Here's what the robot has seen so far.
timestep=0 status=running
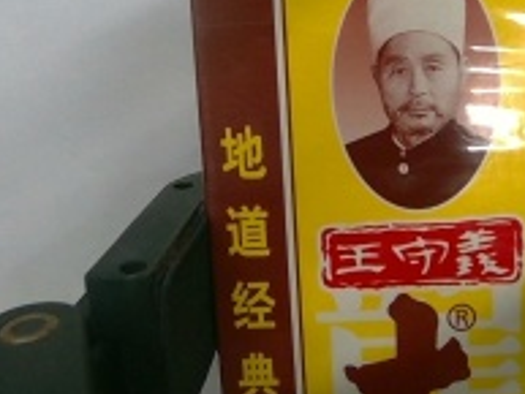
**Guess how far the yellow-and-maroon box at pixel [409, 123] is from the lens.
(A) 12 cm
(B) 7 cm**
B

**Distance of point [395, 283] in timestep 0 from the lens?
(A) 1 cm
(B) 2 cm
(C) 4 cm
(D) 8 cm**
D

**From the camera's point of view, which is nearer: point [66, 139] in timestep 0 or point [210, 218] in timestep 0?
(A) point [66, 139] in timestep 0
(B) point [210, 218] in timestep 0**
B

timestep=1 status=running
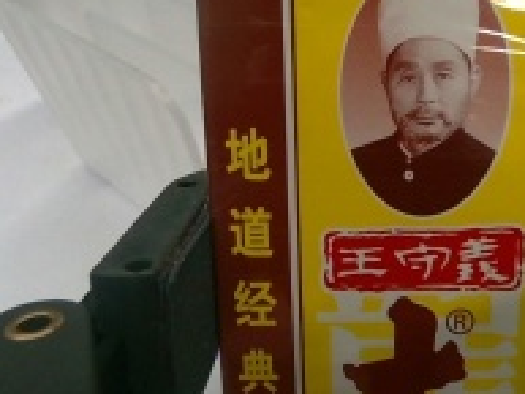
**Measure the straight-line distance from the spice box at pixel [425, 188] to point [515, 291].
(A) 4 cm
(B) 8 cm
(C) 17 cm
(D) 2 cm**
D

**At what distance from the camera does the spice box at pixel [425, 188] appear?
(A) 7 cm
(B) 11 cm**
A

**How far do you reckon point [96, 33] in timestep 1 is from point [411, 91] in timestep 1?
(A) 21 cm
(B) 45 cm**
A

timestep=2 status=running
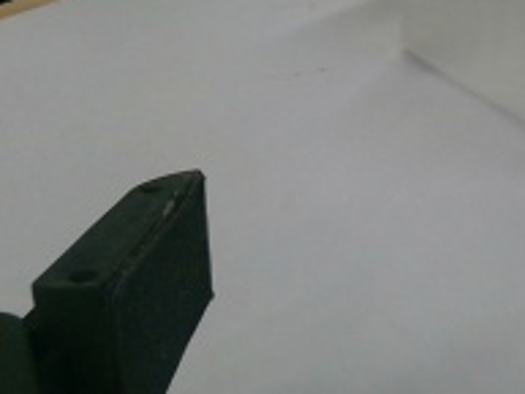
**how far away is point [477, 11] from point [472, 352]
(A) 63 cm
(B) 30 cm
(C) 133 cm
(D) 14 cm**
D

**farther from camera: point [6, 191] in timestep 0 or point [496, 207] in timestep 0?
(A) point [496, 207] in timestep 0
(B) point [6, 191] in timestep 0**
B

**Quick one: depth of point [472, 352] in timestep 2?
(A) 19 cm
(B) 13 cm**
A

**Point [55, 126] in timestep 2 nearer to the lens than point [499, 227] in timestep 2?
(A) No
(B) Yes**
A

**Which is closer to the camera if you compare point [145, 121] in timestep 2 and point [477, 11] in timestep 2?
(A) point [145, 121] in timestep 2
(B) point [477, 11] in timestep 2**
B

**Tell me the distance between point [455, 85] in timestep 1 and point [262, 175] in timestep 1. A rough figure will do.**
3 cm

